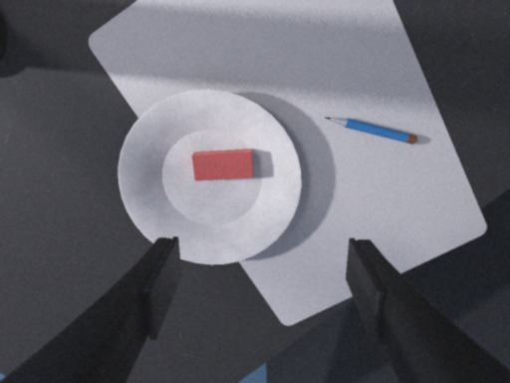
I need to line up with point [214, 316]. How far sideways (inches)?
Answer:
2.5 inches to the left
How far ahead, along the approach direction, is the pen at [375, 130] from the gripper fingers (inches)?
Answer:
10.0 inches
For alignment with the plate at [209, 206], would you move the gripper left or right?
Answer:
left
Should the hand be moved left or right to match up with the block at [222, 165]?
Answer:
left
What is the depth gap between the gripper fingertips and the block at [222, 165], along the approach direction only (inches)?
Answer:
9.5 inches
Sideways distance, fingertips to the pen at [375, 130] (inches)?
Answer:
4.6 inches to the right
